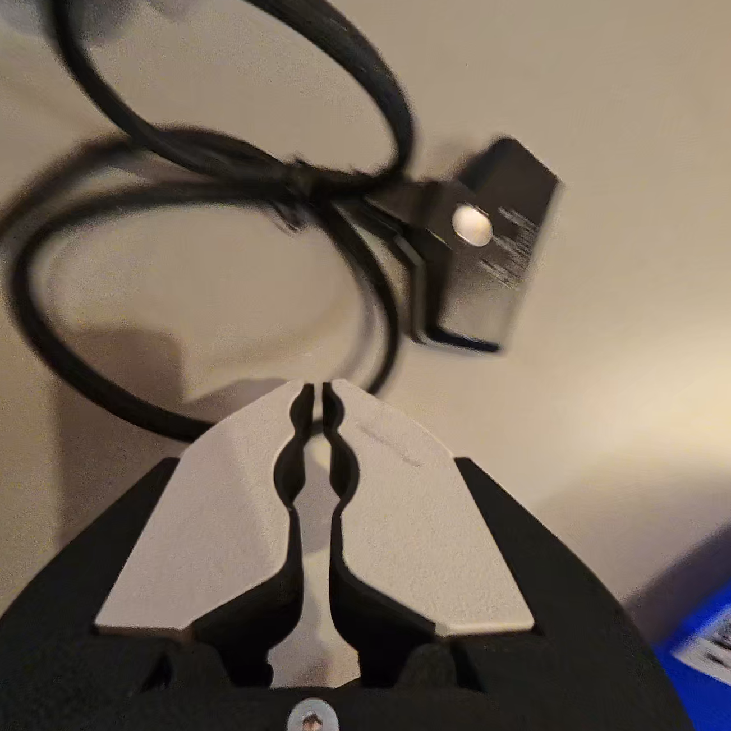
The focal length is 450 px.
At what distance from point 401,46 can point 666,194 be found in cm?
15.5

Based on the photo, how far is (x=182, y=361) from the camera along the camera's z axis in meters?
0.19

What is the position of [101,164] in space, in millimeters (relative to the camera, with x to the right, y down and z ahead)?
(-114, -83, 192)

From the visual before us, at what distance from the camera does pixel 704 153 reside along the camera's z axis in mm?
275

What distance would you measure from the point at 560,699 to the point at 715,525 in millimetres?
248

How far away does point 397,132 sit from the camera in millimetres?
161

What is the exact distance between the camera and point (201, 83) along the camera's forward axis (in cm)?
21.0

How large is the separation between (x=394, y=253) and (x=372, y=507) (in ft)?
0.52

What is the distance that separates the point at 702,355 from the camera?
10.09 inches

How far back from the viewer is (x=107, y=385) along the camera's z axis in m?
0.18

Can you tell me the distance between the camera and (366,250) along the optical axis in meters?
0.21

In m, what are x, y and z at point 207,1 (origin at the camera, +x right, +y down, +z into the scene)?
(-0.074, -0.160, 0.216)

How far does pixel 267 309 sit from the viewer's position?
0.20 m

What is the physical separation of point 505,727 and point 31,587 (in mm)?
68

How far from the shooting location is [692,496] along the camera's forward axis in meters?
0.24

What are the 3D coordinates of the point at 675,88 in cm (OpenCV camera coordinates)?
(15.9, -14.2, 27.6)
